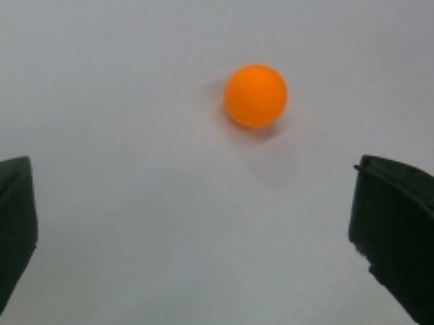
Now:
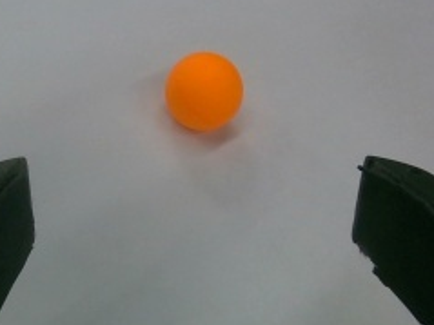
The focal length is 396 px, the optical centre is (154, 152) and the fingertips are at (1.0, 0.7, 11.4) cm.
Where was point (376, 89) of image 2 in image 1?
[396, 100]
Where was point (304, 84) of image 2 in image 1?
[335, 93]
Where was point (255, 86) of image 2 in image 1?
[294, 94]
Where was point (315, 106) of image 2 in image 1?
[344, 111]
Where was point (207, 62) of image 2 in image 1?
[259, 73]
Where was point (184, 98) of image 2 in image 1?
[238, 102]
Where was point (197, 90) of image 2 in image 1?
[252, 94]
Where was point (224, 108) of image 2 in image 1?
[271, 109]
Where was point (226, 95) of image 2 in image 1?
[273, 99]
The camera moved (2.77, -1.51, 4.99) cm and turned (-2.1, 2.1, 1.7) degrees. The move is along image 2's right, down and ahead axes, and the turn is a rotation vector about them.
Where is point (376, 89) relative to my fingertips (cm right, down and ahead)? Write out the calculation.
In image 1: (396, 100)
Lens distortion: small
Corrected for the turn = (396, 100) rotated by (2.1, -2.1, -1.7) degrees = (376, 80)
Disparity in y = 80 - 89 = -9 px, too small to triangulate
Estimated depth ≈ 25.8 cm
Right of the camera = (x - centre x) · depth / focal length = (376 - 154) · 25.8 / 396 = 14.5 cm
Down from the camera = (y - centre y) · depth / focal length = (89 - 152) · 25.8 / 396 = -4.1 cm
Offset = (right, down, depth) - fingertips = (14.5, -4.1, 25.8) - (1.0, 0.7, 11.4) = (13.5, -4.8, 14.4) cm
Is that point where the fingertips would close? no
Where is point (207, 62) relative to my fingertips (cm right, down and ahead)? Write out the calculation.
In image 1: (259, 73)
Lens distortion: small
Corrected for the turn = (259, 73) rotated by (2.1, -2.1, -1.7) degrees = (242, 56)
Disparity in x = 242 - 207 = 35 px
Pixels from centre = 242 - 154 = 88 px
Depth = (focal length · move right - pixels from centre · move ahead) / disparity = (396 · 2.77 - 88 · 4.99) / 35 = (1096.92 - 439.12) / 35 = 657.8 / 35 = 18.8 cm
Right of the camera = (x - centre x) · depth / focal length = (207 - 154) · 18.8 / 396 = 2.5 cm
Down from the camera = (y - centre y) · depth / focal length = (62 - 152) · 18.8 / 396 = -4.3 cm
Offset = (right, down, depth) - fingertips = (2.5, -4.3, 18.8) - (1.0, 0.7, 11.4) = (1.5, -5.0, 7.4) cm
Is that point where the fingertips would close? no
